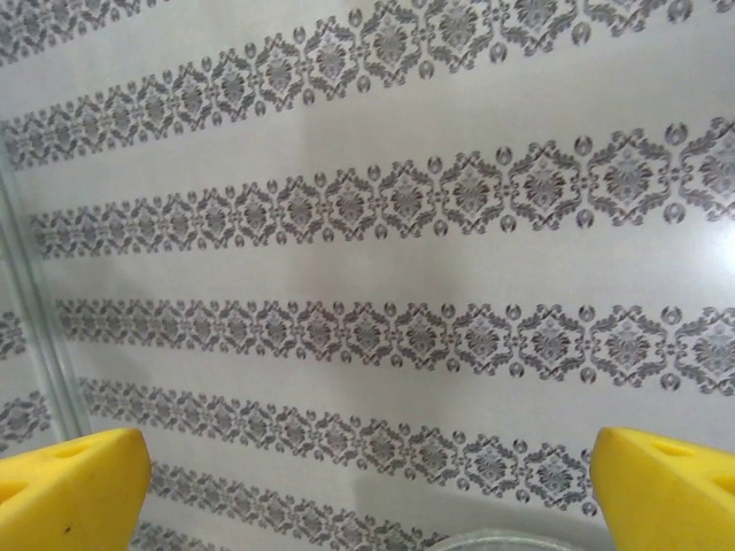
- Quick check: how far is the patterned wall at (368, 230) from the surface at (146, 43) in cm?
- 33.6 centimetres.
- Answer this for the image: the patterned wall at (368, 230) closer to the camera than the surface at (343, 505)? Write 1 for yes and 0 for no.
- 1
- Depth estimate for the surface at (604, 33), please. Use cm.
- 32.0 centimetres.
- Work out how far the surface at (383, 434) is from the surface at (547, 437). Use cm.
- 17.3 centimetres.
